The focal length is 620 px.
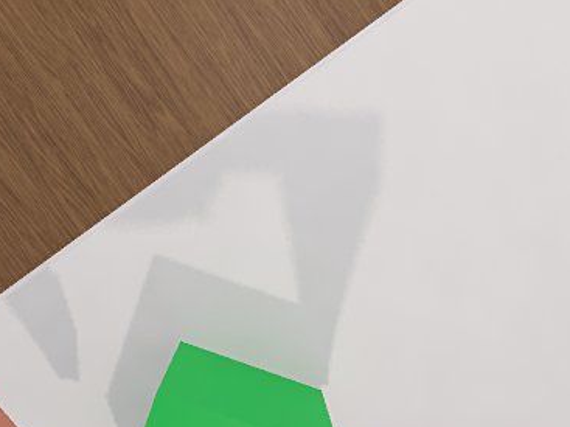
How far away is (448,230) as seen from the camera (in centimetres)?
19.4

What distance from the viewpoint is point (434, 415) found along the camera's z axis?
0.197 metres

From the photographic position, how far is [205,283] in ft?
0.627

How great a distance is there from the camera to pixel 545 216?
0.195m

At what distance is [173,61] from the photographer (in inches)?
40.75

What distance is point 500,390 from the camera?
0.197 m

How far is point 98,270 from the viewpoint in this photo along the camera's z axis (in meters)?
0.189

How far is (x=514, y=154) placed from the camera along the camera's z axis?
193mm
